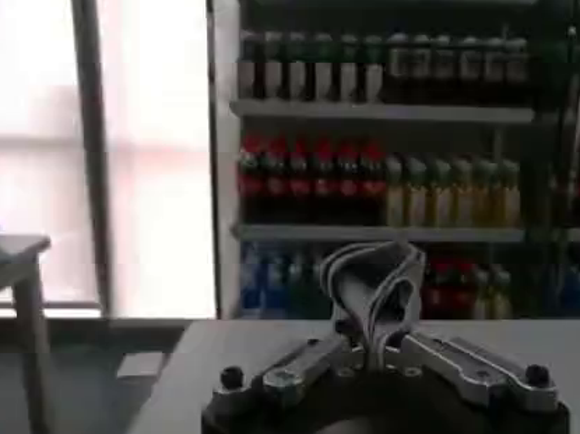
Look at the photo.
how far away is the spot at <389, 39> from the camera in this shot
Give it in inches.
about 51.9 inches
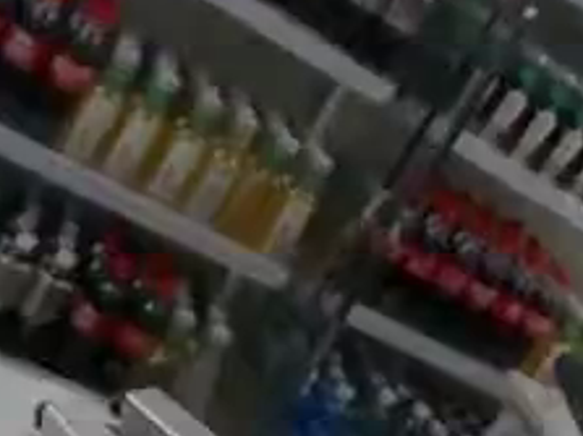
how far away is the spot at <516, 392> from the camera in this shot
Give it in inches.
about 55.4 inches
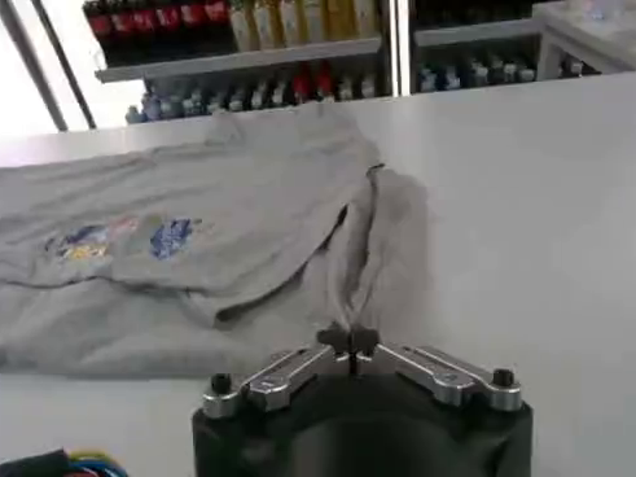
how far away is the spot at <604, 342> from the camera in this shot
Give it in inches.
about 9.2 inches
